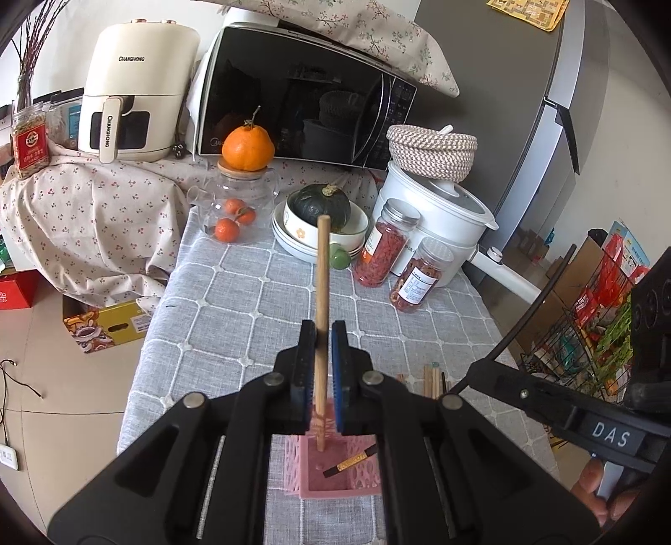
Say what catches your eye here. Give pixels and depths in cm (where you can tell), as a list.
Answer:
- microwave (302, 92): 40.4 cm
- green squash (321, 205): 41.5 cm
- white electric pot (435, 210): 37.7 cm
- gold band (350, 461)
- grey checked tablecloth (235, 302): 33.2 cm
- pink perforated holder (326, 481): 18.1 cm

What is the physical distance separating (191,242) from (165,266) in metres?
0.12

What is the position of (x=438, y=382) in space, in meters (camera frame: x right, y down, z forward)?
(0.162, 0.169, 0.313)

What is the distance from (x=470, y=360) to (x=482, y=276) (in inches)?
12.60

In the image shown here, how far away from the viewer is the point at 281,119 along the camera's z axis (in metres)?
0.43

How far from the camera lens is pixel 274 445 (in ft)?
0.68

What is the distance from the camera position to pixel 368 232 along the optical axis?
0.47 meters

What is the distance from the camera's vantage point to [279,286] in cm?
38.2

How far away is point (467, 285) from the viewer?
0.54 m

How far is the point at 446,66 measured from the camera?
41.7cm

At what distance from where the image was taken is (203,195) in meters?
0.38

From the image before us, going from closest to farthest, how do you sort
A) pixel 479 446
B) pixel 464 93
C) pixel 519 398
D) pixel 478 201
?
pixel 479 446
pixel 519 398
pixel 478 201
pixel 464 93

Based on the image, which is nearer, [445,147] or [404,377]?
[404,377]

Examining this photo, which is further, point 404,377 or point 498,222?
point 498,222

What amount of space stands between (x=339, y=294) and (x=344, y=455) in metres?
0.25

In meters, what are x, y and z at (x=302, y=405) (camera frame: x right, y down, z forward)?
(-0.007, 0.044, 0.071)

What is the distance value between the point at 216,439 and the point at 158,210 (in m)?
0.47

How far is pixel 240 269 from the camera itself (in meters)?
0.38
